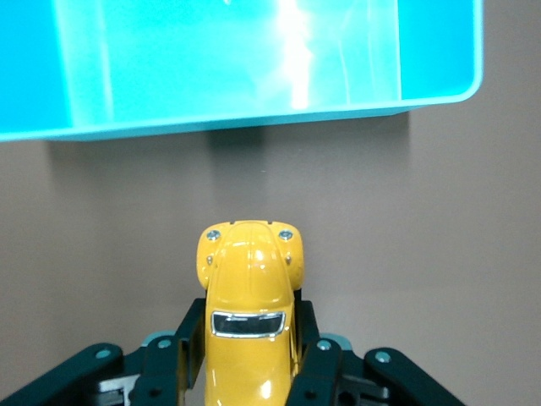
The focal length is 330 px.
Prompt: How far is pixel (372, 319) from where the picture was taken?
A) 7.3 cm B) 15.2 cm C) 65.9 cm D) 31.6 cm
Response: D

Prompt: Could you estimate how much farther pixel (120, 288) is from the camera than pixel (270, 378)?
A) 30.9 cm B) 18.6 cm
Response: B

Prompt: What distance is pixel (172, 316) from the camera at?
A) 48.7 cm B) 31.8 cm
Response: B

